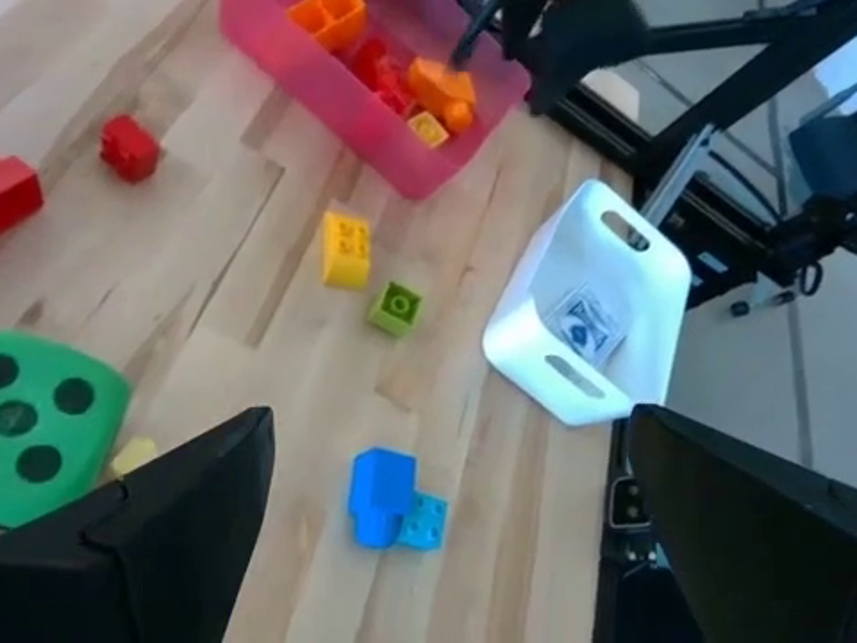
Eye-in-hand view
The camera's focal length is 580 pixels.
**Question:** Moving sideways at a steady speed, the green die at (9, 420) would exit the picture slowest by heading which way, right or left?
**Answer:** right

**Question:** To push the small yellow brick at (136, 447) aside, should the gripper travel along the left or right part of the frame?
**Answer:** left

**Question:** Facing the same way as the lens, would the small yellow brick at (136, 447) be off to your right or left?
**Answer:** left

